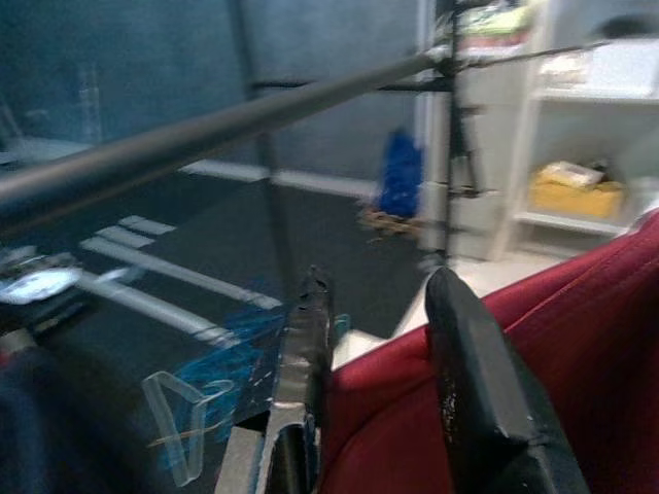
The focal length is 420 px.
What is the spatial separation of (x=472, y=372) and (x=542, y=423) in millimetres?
12

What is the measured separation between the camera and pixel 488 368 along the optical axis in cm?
6.7

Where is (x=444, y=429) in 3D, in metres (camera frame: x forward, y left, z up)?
(0.072, -0.019, -0.032)

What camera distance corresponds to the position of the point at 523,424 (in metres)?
0.060

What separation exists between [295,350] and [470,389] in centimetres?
2.9

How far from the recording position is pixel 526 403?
0.205 ft

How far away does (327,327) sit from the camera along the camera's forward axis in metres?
0.082

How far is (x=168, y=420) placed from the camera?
3.345 ft

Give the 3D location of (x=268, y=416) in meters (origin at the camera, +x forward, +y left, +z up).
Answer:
(0.062, 0.010, -0.026)

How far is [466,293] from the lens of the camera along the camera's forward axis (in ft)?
0.276

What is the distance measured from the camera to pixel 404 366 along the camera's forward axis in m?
0.101

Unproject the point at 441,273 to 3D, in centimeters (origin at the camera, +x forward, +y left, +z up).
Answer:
(9.4, -2.4, -0.6)

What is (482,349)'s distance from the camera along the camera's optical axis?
70 millimetres

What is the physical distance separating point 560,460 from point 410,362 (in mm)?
46

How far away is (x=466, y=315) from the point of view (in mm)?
77
